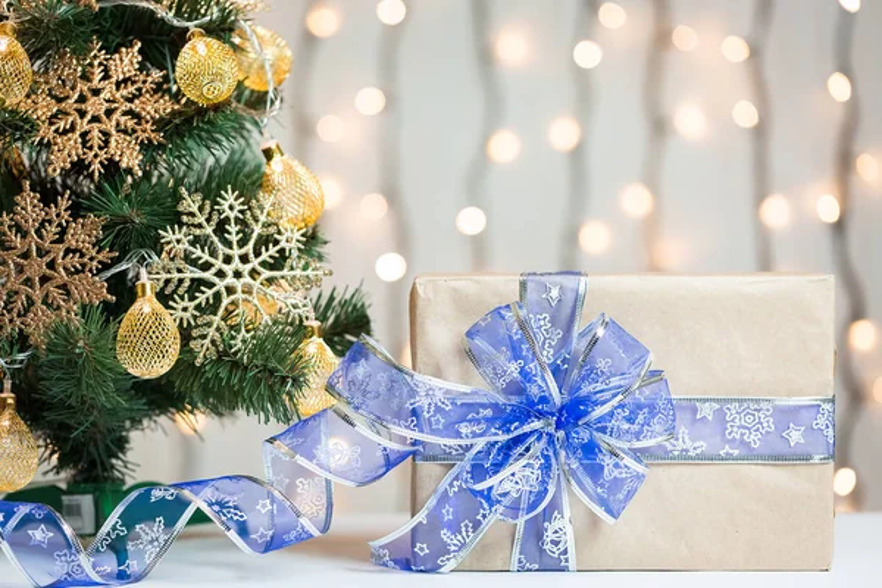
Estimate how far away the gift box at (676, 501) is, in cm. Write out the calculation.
Edges: (409, 472), (834, 469)
Real size ≈ 25.5 cm
Size in pixels = sqrt((834 - 409)^2 + (472 - 469)^2) = 425 px
Focal length ≈ 2050 px
Distance from the camera = focal length * real size / size in pixels = 2050 * 25.5 / 425 = 123.0 cm
